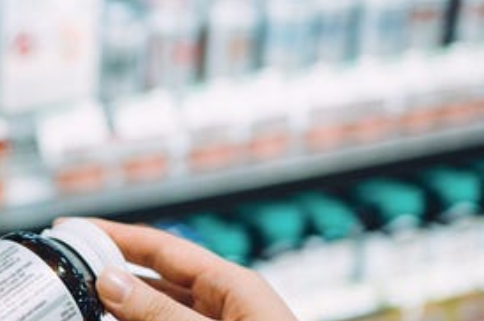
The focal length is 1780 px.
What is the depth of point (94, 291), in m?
0.843
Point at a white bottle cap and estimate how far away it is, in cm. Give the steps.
Position in the image: (89, 244)
Edge pixels: (57, 224), (124, 265)
Apparent span = √((124 - 57)² + (265 - 224)²) = 79 px
Real span ≈ 3.8 cm
Distance = focal length × real span / apparent span = 1780 × 3.8 / 79 = 85.6 cm
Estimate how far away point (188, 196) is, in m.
1.128
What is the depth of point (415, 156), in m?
1.213
